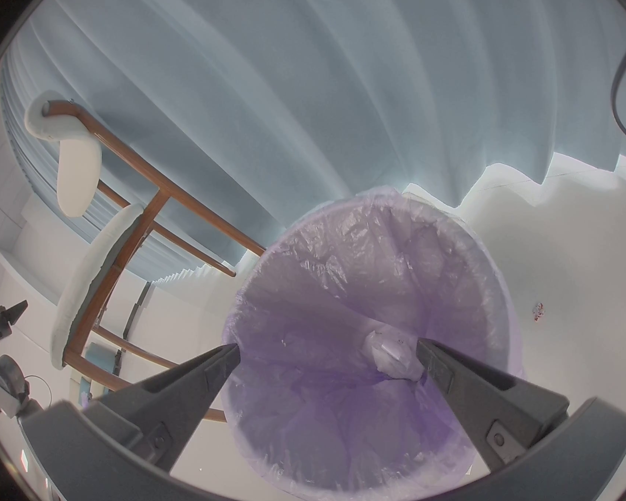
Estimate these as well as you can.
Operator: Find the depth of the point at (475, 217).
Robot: 31.7 centimetres
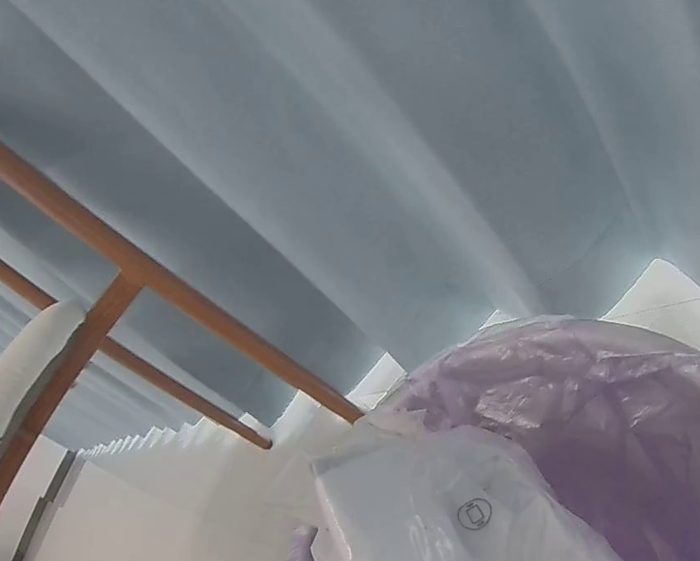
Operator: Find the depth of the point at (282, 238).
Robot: 49.4 centimetres
